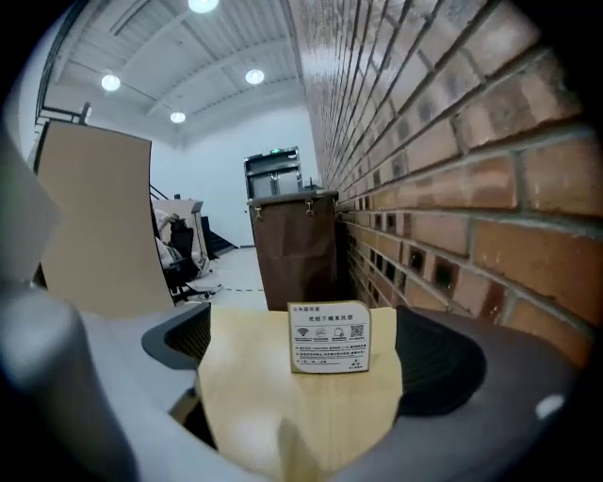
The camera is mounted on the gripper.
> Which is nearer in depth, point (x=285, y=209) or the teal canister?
I don't see a teal canister.
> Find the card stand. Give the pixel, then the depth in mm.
(x=329, y=338), 170 millimeters
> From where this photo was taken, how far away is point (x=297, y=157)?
4187 millimeters
